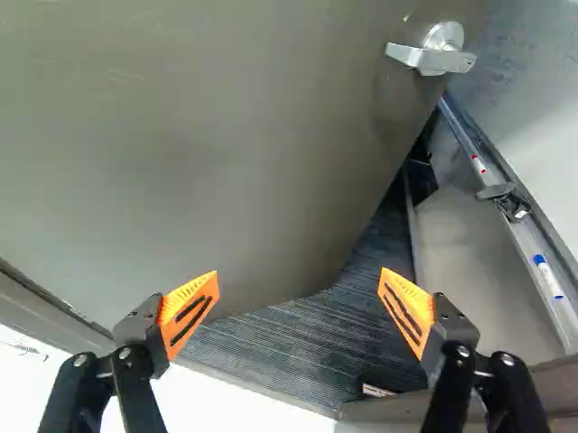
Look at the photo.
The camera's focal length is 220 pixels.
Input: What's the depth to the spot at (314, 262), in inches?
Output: About 33.5 in.
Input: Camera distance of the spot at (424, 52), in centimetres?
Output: About 31.0 cm.
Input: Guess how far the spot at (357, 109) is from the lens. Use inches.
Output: About 16.2 in.
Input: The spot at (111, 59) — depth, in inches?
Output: About 10.4 in.
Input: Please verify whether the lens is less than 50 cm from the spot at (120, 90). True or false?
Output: True.
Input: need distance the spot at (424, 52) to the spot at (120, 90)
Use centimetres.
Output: About 43.3 cm.
